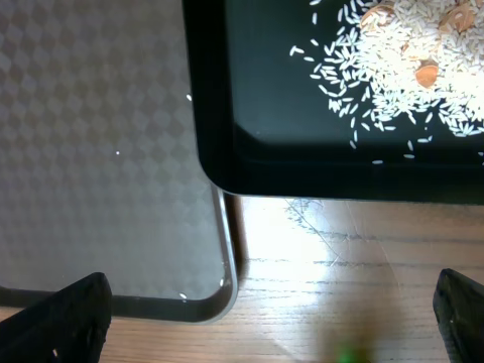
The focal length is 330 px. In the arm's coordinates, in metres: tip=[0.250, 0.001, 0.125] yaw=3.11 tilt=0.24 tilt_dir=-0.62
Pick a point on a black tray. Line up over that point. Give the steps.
Black tray: at (274, 149)
Where the gripper would land: (305, 181)
Error right in the image ≈ -0.022 m
Error up in the image ≈ 0.015 m
Image right, in the arm's axes = (cos(yaw), sin(yaw)) = (cos(3.11), sin(3.11)) = (-1.000, 0.032)
Image up, in the arm's axes = (-sin(yaw), cos(yaw)) = (-0.032, -1.000)
Move = error right · image right + error up · image up = -0.022 · (-1.000, 0.032) + 0.015 · (-0.032, -1.000) = (0.022, -0.016) m
Target = tip + move = (0.250, 0.001) + (0.022, -0.016) = (0.272, -0.015) m
Length of the move = √(0.022² + (-0.016)²) = 0.027 m
Lined up to begin with (within 0.02 m)? 0.027 ≥ 0.02, so no
